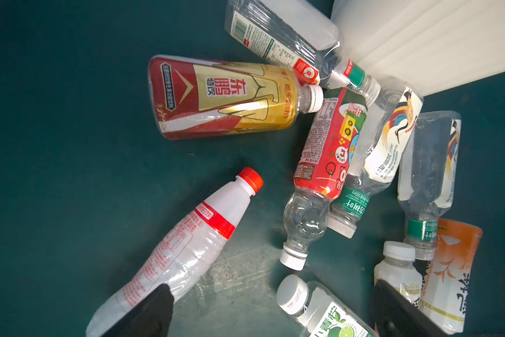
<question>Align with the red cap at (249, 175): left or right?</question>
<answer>Left.</answer>
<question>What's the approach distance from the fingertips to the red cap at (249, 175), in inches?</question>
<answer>5.6 in.</answer>
